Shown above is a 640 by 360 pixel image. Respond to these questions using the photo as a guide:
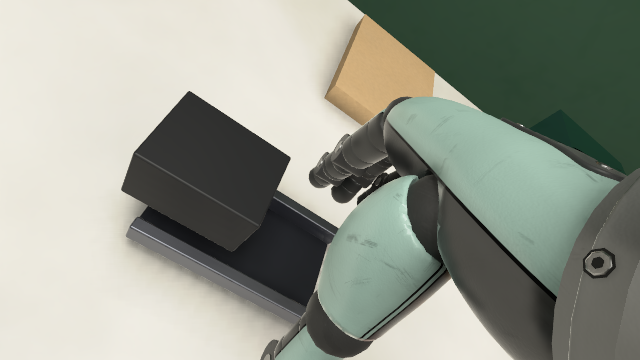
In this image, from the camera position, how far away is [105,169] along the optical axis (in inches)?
13.22

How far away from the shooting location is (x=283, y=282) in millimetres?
366

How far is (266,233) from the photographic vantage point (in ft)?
1.25

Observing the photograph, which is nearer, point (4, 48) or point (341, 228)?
point (341, 228)

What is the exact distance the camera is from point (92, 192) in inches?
12.61

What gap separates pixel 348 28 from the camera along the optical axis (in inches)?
27.81

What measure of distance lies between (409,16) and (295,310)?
1034 mm

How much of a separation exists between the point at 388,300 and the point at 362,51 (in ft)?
1.95

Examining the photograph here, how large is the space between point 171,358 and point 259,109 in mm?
296

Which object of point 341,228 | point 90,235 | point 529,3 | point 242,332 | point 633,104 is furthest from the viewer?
point 633,104

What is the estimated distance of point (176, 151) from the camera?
0.27 m

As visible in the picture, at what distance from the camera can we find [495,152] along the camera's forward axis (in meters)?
0.08

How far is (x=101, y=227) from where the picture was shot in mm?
311

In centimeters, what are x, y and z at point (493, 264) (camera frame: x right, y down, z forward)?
(3.0, 1.5, 6.5)

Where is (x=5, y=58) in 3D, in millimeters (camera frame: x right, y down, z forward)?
(-282, -109, 335)

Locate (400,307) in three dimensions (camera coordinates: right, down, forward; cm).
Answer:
(2.0, 3.2, 9.5)

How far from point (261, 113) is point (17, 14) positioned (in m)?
0.26

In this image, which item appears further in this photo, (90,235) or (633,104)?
(633,104)

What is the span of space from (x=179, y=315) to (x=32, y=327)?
9.8 cm

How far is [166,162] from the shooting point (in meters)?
0.26

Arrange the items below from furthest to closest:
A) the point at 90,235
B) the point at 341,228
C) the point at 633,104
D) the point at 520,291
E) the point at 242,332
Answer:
1. the point at 633,104
2. the point at 242,332
3. the point at 90,235
4. the point at 341,228
5. the point at 520,291

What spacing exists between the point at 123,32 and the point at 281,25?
248 millimetres

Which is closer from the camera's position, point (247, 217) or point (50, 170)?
point (247, 217)
